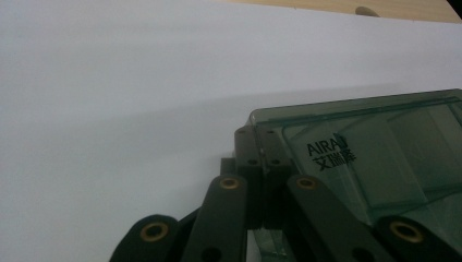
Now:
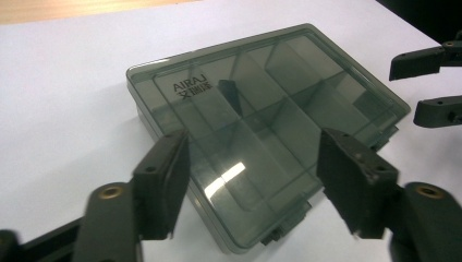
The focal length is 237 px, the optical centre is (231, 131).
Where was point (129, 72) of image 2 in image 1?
[254, 116]
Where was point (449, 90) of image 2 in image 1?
out of view
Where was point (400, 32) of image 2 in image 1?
out of view
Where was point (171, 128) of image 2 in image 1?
hidden
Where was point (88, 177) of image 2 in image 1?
hidden
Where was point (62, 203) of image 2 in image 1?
hidden
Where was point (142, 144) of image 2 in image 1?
hidden
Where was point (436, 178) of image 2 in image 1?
out of view
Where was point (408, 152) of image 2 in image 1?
out of view
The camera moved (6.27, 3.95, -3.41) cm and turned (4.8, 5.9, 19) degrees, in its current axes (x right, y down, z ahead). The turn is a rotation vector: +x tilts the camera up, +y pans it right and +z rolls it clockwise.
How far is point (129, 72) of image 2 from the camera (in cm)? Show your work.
Same point in image 1: (254, 116)
Lens distortion: small
Without the rotation = (254, 116) rotated by (-4.8, -5.9, -19) degrees = (227, 133)
Shift in x = 227 - 129 = 98 px
Pixels from centre = 227 - 231 = -4 px
Depth = (focal length × move right - pixels from centre × move ahead) / shift = (237 × 6.27 - (-4) × (-3.41)) / 98 = (1485.99 - 13.64) / 98 = 1472.35 / 98 = 15.0 cm
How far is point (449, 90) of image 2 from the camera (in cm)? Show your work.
Same point in image 1: out of view, so can't triangulate
Depth by eye ≈ 33.3 cm
